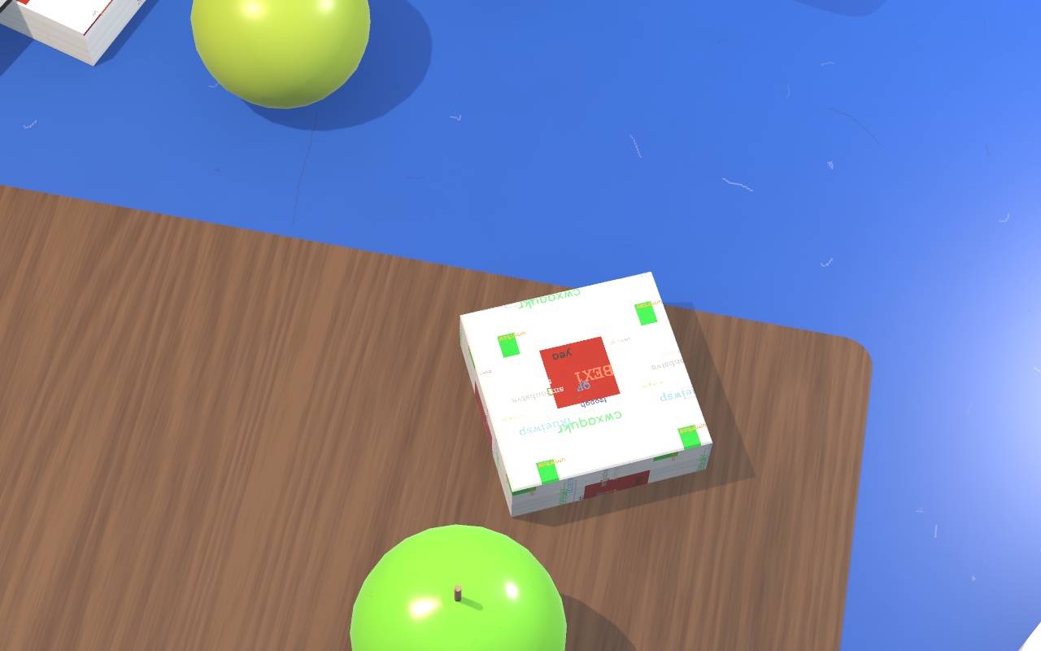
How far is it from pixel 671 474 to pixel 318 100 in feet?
0.751

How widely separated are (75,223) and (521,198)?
0.633 feet

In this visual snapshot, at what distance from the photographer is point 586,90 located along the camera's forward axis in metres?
0.832

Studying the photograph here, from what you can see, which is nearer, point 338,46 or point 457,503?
point 457,503

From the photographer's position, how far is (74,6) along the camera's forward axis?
818 mm

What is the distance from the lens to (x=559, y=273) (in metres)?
0.786

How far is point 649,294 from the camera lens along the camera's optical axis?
0.751 metres

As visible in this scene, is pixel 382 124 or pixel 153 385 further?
pixel 382 124

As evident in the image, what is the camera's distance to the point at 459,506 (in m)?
0.732

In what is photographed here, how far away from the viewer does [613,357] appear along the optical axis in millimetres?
736

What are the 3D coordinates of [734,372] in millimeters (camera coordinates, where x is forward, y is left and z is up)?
(764, -89, -19)

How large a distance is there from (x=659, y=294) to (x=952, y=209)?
149mm

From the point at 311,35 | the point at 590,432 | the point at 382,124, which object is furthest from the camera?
the point at 382,124

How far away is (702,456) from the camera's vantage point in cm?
72.9

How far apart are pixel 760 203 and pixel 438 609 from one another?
0.867 ft

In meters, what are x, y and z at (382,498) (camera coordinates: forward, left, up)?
(0.733, 0.055, -0.069)

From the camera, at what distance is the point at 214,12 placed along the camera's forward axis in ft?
2.538

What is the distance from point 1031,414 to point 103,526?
14.93 inches

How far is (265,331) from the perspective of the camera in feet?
2.521

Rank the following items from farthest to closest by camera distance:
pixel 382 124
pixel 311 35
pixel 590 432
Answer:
pixel 382 124, pixel 311 35, pixel 590 432

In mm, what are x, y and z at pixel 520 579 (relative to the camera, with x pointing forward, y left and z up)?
(648, 0, -90)

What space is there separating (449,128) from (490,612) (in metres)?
0.264
